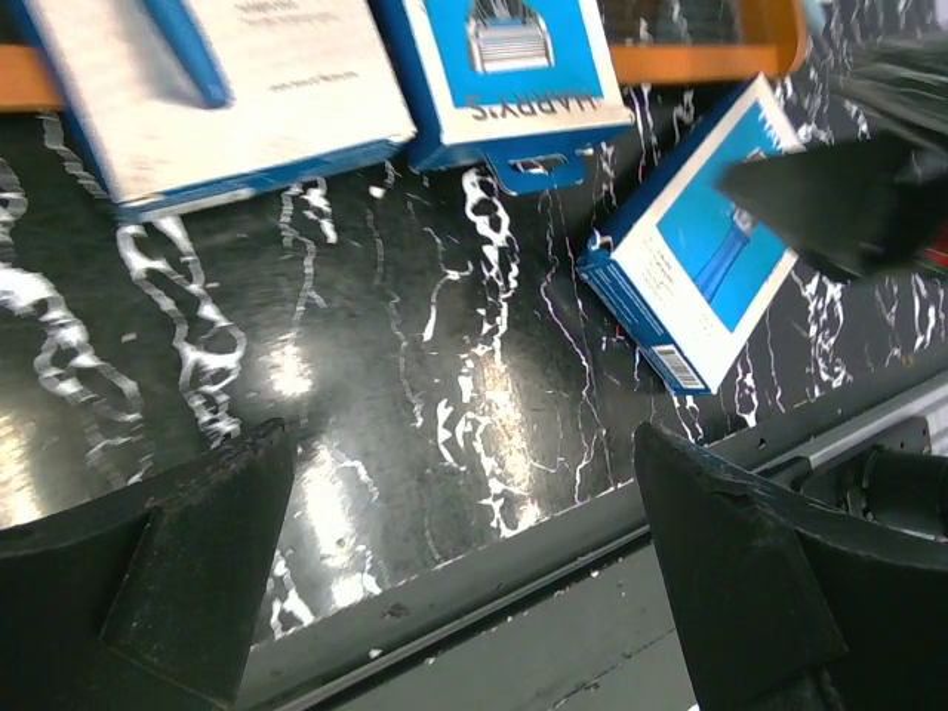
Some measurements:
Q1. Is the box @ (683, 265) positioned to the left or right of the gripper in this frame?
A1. right

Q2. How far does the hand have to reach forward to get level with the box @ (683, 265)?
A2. 184 mm

